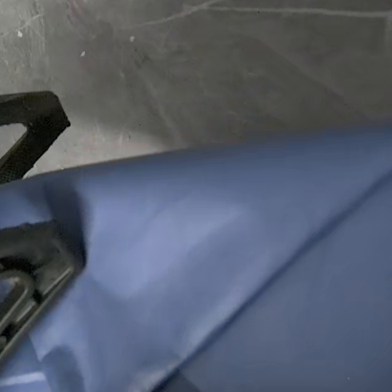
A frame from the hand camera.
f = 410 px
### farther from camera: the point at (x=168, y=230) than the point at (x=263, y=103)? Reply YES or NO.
NO

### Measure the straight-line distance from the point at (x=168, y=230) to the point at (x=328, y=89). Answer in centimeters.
13.6

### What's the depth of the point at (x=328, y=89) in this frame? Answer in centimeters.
19.9

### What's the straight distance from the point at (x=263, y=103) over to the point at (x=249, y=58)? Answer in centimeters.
2.2

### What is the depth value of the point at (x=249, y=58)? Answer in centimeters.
21.4

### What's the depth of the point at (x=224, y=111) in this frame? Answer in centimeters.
22.1

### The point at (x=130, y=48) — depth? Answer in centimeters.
24.6

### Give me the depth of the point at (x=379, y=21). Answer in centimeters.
18.9

